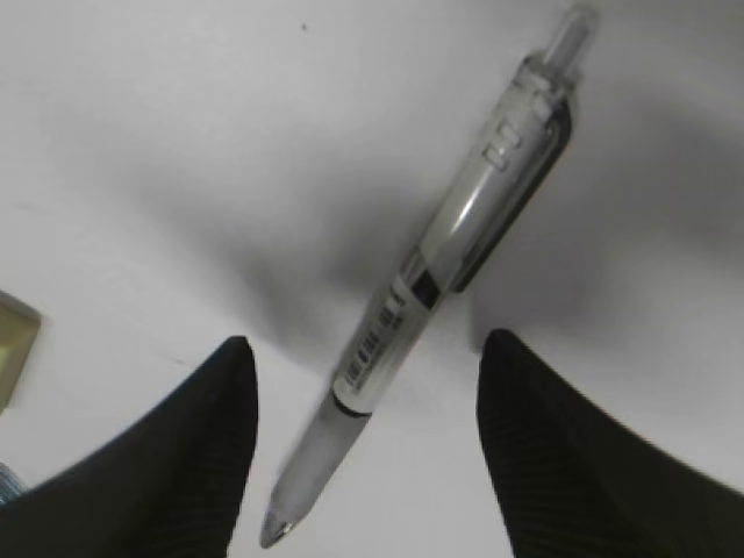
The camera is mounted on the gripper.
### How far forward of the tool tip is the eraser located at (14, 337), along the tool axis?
The approach depth from the fingertips to the eraser located at (14, 337) is about 16 millimetres.

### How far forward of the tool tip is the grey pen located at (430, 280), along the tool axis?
The approach depth from the fingertips to the grey pen located at (430, 280) is about 5 millimetres.

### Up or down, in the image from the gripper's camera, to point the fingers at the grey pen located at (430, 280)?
Judging by the wrist camera, the tool tip reaches alignment with the grey pen located at (430, 280) by moving up.

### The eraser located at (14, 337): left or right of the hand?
Measured against the claw, the eraser located at (14, 337) lies left.

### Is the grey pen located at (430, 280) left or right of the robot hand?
Aligning the TCP with the grey pen located at (430, 280) requires a shift to the right.

